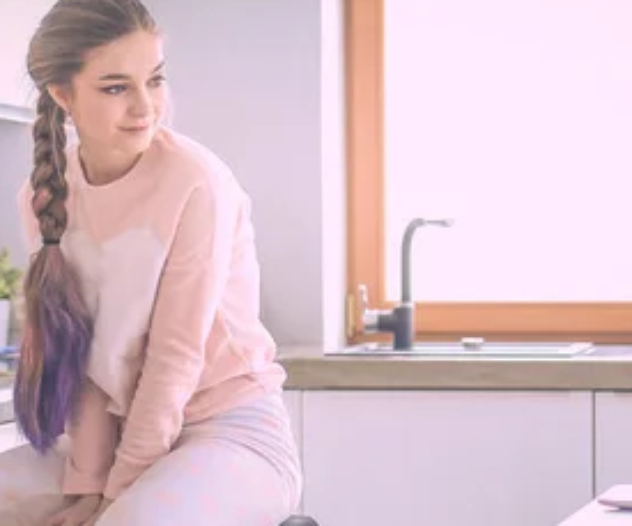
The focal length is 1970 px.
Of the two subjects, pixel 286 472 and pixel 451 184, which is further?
pixel 451 184

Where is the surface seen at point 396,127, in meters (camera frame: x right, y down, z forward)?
(0.19, -0.31, 4.55)

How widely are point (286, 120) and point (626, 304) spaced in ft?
2.85

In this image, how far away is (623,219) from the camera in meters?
4.44

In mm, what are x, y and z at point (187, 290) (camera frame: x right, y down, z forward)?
(-176, 38, 2722)

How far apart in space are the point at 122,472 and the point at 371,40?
2004 millimetres

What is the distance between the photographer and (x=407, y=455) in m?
3.89

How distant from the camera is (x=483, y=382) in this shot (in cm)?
384

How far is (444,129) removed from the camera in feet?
14.9

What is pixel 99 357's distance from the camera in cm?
275

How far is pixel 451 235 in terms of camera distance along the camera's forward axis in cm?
452

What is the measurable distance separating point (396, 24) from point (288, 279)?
672mm

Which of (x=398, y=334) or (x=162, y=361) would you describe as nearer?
(x=162, y=361)

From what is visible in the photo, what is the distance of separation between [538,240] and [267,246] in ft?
2.06

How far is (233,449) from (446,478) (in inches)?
47.5

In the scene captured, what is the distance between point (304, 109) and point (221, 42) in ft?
0.80

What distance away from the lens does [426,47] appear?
4.55m

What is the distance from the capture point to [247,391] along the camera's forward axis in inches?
112

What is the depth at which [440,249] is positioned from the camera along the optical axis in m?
4.52

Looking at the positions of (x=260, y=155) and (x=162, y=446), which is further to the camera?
(x=260, y=155)

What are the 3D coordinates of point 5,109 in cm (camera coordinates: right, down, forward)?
(-60, -30, 387)
